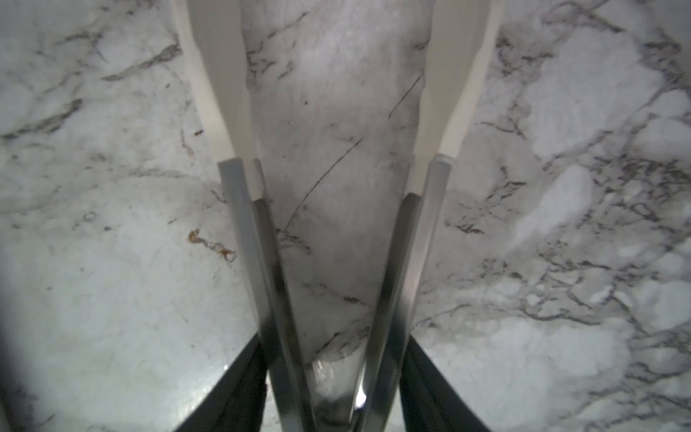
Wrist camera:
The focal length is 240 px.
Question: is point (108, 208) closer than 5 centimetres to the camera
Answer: No

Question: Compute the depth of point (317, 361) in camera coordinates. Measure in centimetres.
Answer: Its depth is about 10.0 centimetres.

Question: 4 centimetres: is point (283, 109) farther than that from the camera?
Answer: Yes

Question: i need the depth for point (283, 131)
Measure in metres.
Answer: 0.091 metres from the camera.

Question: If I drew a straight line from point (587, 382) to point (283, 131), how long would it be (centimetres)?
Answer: I'd say 16.8 centimetres.

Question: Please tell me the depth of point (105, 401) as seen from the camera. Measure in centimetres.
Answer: It's 9.6 centimetres away.

